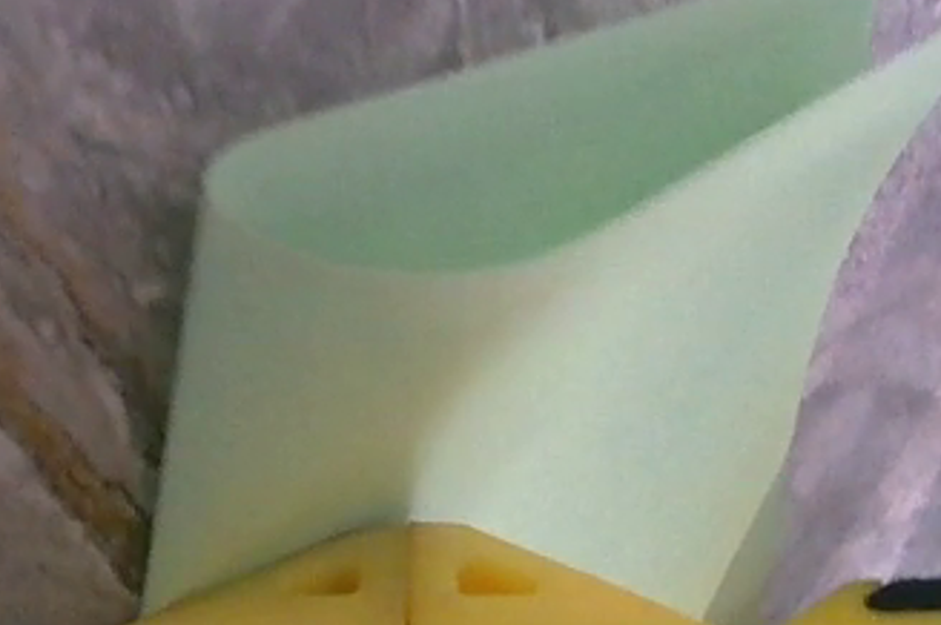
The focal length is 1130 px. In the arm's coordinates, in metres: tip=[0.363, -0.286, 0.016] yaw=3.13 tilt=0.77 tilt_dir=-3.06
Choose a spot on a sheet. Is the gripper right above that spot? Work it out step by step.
Sheet: pixel (595, 305)
Spot straight below the gripper: (389, 579)
Offset right in the picture ≈ 0.024 m
Offset up in the picture ≈ 0.018 m
Picture right, in the arm's axes = (cos(yaw), sin(yaw)) = (cos(3.13), sin(3.13)) = (-1.000, 0.012)
Picture up, in the arm's axes = (-sin(yaw), cos(yaw)) = (-0.012, -1.000)
Move = offset right × picture right + offset up × picture up = 0.024 × (-1.000, 0.012) + 0.018 × (-0.012, -1.000) = (-0.024, -0.018) m
New position = tip + move = (0.363, -0.286) + (-0.024, -0.018) = (0.339, -0.304) m
Distance to move = √((-0.024)² + (-0.018)²) = 0.030 m
Lined up (within 0.02 m)? 0.030 ≥ 0.02, so no
